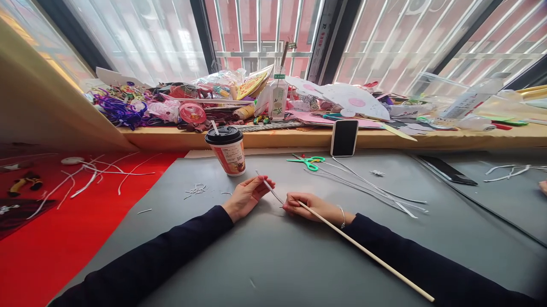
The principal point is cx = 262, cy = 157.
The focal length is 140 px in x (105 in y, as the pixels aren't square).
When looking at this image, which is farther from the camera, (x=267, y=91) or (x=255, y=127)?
(x=267, y=91)

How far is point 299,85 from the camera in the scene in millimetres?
648

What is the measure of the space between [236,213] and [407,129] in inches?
28.02

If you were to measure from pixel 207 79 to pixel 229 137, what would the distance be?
2.330 ft

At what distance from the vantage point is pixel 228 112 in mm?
625

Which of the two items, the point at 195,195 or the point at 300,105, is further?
the point at 300,105

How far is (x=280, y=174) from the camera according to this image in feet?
1.34

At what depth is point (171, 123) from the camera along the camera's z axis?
58.1 centimetres

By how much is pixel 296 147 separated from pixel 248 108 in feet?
0.98

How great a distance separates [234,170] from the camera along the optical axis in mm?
382

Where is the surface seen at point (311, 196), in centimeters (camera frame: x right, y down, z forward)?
(9.7, 10.4, 26.9)

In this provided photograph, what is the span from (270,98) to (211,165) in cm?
41.5

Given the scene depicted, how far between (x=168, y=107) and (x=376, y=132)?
80.8 centimetres

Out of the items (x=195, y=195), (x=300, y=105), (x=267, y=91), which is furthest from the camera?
(x=300, y=105)

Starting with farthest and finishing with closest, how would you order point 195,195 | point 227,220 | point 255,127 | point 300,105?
point 300,105
point 255,127
point 195,195
point 227,220

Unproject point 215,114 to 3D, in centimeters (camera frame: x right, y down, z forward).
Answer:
(-20.9, -24.5, 59.6)

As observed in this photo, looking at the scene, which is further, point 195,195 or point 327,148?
point 327,148

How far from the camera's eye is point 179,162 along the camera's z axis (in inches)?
19.56

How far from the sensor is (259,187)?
31.7cm

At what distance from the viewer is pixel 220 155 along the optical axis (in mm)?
333

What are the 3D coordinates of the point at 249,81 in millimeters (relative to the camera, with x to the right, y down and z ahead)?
(-76, -538, 731)

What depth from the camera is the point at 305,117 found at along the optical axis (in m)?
0.58

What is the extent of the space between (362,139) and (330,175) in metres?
0.22
